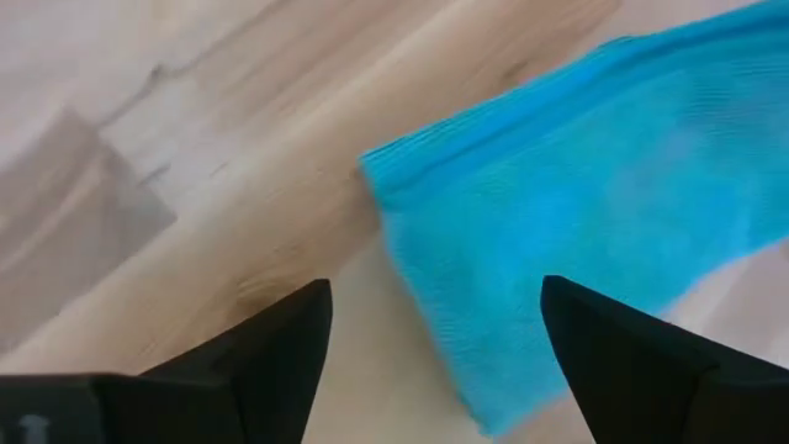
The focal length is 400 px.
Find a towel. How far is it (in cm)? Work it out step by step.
Pixel: (604, 180)
Edge pixels: (561, 69), (668, 303)
Span in pixels = sqrt((668 - 561)^2 + (303 - 69)^2) = 257 px
Actual span: about 10.9 cm
Depth = focal length * actual span / span in pixels = 400 * 10.9 / 257 = 17.0 cm
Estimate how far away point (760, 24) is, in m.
0.175
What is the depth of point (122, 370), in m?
0.111
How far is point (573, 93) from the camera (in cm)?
15.4
